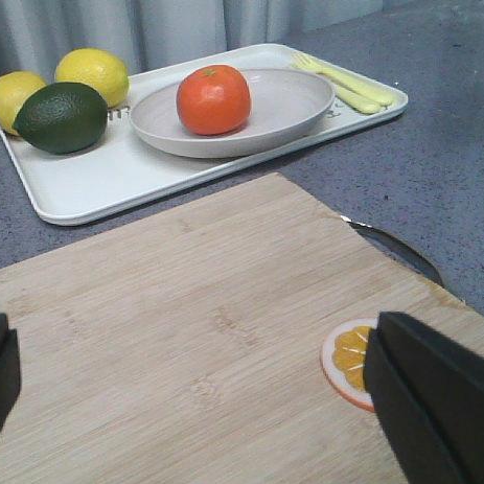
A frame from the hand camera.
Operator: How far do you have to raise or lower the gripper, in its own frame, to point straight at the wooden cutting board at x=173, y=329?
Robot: 8.2 cm down
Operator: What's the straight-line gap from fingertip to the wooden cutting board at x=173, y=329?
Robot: Around 17.4 cm
